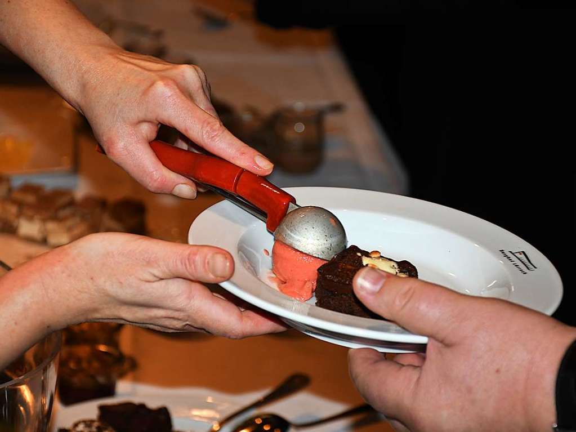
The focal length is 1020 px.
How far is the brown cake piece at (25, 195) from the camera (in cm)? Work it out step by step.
Endpoints: (11, 190), (42, 194)
Physical size ≈ 2.8 cm
Apparent size = sqrt((42 - 11)^2 + (194 - 190)^2) = 31 px
Depth = focal length * physical size / apparent size = 1020 * 2.8 / 31 = 92.1 cm
